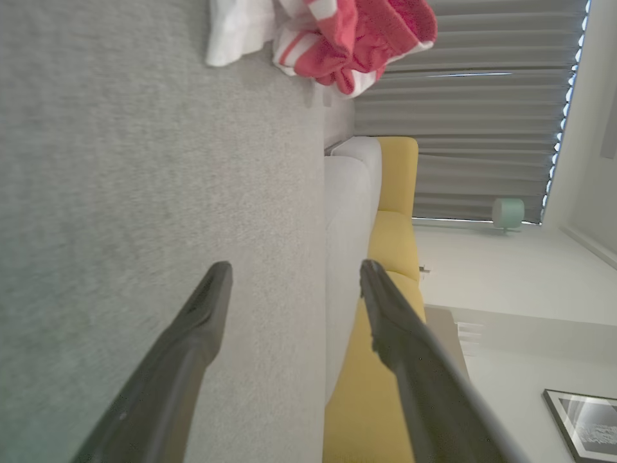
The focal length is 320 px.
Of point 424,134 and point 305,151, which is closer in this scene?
point 305,151

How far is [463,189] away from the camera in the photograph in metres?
3.602

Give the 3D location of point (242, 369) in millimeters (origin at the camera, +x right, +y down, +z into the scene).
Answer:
(-40, 83, 183)

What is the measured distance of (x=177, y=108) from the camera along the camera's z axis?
0.120m

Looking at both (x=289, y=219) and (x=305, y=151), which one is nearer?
(x=289, y=219)

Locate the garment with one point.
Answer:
(358,38)

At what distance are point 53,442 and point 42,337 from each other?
0.035 m

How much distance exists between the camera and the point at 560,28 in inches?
116.07

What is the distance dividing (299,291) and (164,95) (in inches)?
7.93

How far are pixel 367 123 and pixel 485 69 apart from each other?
122.6cm

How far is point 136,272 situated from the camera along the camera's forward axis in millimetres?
108

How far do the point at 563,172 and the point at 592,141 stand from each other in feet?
1.183

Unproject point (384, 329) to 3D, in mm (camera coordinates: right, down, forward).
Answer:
(19, 25, 81)

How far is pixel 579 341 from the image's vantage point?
186.6cm

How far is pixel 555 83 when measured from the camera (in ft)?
10.168

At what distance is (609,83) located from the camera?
2.954 m

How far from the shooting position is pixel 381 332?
0.268 feet

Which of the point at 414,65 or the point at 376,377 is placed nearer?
the point at 376,377
